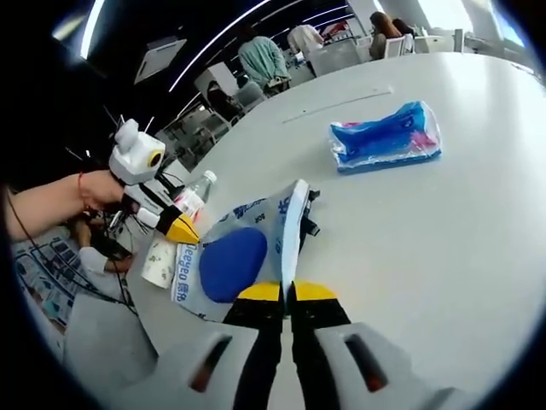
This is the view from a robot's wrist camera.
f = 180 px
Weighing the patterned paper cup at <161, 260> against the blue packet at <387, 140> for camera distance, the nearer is the blue packet.
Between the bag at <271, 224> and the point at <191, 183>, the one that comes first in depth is the bag at <271, 224>.
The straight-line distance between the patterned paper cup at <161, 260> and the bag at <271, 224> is 19.3 centimeters.
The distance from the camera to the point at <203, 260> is 19.4 centimeters.
